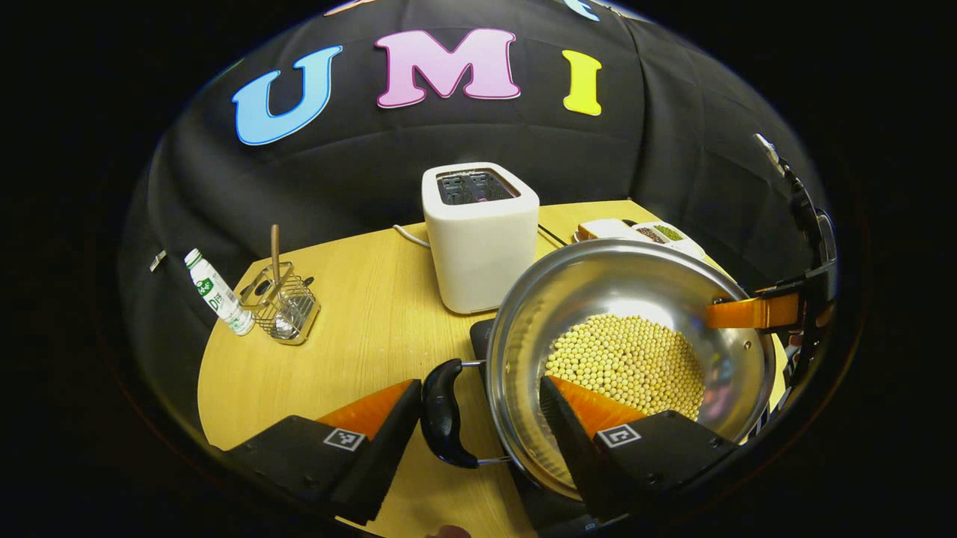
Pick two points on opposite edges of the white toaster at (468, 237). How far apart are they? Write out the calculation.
True size ~ 11.6 cm
Edge pixels: (429, 244), (538, 226)
Size in pixels = sqrt((538 - 429)**2 + (244 - 226)**2) = 110 px
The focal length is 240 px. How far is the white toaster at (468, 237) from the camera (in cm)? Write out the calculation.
Depth = focal length * true size / size in pixels = 240 * 11.6 / 110 = 25.3 cm
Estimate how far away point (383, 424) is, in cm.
8.3
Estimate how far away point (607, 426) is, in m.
0.076
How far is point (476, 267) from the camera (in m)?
0.263
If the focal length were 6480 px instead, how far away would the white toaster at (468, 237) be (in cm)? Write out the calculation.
Depth = focal length * true size / size in pixels = 6480 * 11.6 / 110 = 683.3 cm
